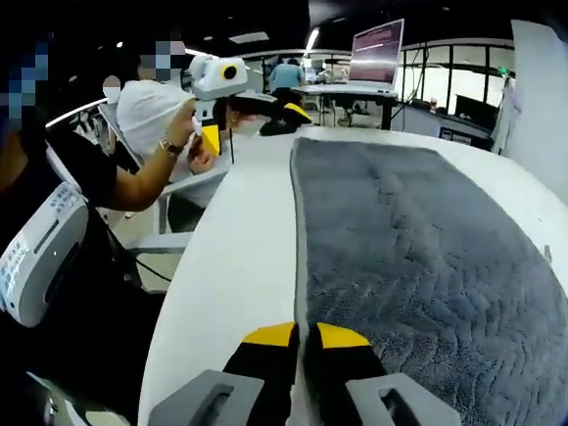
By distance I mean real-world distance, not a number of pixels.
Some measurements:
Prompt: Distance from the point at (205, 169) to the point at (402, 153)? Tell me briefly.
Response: Best guess: 51.3 centimetres.

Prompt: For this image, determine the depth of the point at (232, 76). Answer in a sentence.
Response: It's about 26.1 centimetres away.

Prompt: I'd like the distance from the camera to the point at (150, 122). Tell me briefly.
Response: About 41.4 centimetres.

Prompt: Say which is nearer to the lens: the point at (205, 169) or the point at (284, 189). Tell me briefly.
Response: the point at (284, 189)

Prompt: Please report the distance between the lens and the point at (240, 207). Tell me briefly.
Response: Approximately 23.9 centimetres.

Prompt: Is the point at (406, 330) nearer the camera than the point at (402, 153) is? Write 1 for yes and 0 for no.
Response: 1

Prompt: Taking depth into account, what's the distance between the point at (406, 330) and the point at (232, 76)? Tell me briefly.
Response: About 36.2 centimetres, straight-line.

